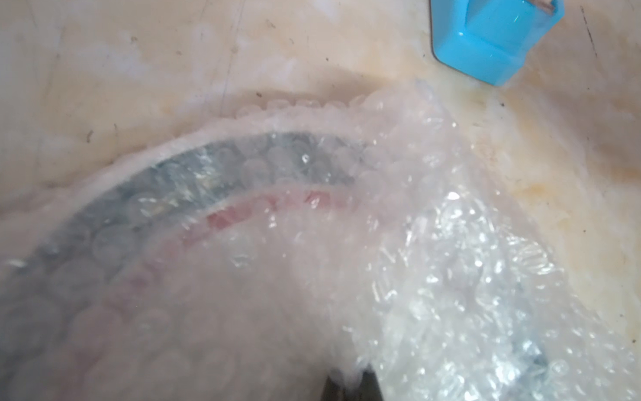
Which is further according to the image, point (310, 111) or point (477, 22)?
point (477, 22)

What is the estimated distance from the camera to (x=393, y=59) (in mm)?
146

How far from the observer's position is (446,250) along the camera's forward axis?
0.105 metres

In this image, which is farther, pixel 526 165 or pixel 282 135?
pixel 526 165

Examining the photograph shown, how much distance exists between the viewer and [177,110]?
10.9cm

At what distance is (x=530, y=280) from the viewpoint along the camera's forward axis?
0.416 ft

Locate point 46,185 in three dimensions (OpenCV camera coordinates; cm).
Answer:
(-7.9, -0.4, 9.3)

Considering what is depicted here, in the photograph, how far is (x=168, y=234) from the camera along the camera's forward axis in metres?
0.097

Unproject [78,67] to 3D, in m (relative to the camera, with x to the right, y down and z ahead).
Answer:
(-0.078, -0.040, 0.105)

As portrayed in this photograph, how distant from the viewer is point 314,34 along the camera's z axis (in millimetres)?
135

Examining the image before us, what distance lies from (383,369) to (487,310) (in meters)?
0.046

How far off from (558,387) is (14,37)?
22.6 centimetres

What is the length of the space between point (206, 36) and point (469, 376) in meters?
0.155

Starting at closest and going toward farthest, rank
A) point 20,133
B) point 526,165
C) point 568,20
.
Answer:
point 20,133
point 526,165
point 568,20

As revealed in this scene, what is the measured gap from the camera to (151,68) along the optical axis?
11.1 centimetres

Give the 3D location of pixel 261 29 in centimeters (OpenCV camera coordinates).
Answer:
(-2.4, -6.6, 12.8)

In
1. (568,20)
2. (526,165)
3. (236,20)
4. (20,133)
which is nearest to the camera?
(20,133)

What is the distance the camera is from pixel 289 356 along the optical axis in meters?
0.094

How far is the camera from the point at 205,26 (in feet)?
0.397

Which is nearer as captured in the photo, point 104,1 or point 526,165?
point 104,1

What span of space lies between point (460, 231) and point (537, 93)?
13.2cm

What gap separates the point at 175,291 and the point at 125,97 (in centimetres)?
6.3

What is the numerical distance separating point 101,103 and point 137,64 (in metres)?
0.018
